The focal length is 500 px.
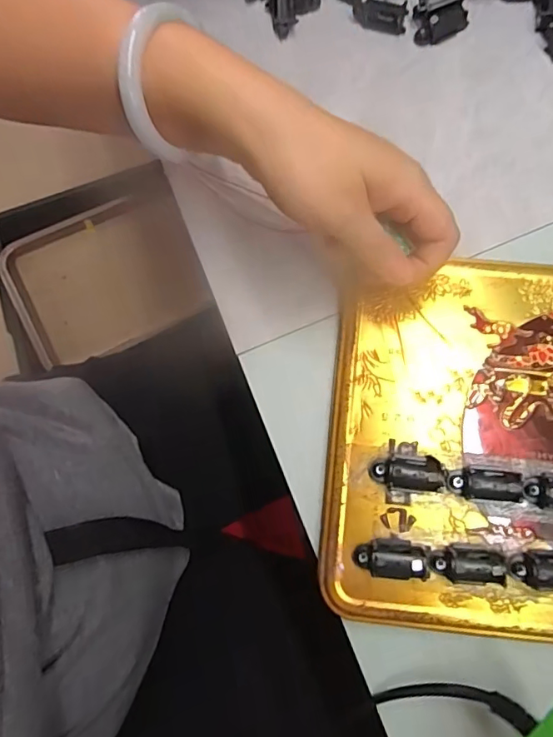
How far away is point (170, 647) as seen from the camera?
54.5cm

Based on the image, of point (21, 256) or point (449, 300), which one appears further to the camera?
point (21, 256)

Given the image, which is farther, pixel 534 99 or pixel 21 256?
pixel 21 256

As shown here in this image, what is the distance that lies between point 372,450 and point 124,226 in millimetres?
776

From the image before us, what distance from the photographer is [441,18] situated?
11.89 inches

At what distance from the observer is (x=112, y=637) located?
367 millimetres

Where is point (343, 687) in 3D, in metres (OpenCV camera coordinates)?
(0.065, 0.287, 0.463)

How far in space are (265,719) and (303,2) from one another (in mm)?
578

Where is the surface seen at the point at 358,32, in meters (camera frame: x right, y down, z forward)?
(0.058, -0.229, 0.321)

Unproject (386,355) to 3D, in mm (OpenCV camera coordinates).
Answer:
(62, -8, 267)

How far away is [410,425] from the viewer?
0.26m

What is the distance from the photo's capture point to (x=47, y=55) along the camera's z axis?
0.844ft

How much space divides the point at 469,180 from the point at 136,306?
0.69 m

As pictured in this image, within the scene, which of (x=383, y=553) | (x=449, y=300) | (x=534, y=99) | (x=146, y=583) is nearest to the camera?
(x=383, y=553)

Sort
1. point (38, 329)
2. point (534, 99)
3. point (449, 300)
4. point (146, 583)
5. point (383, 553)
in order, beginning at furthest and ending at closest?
point (38, 329)
point (146, 583)
point (534, 99)
point (449, 300)
point (383, 553)

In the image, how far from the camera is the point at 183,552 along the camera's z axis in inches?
17.54

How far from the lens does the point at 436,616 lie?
0.796 ft

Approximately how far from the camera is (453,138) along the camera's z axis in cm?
29.8

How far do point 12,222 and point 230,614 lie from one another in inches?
29.69

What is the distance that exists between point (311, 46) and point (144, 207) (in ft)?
2.06

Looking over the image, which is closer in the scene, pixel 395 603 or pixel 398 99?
pixel 395 603

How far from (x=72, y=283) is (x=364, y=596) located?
2.622 ft

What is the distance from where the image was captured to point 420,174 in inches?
8.41
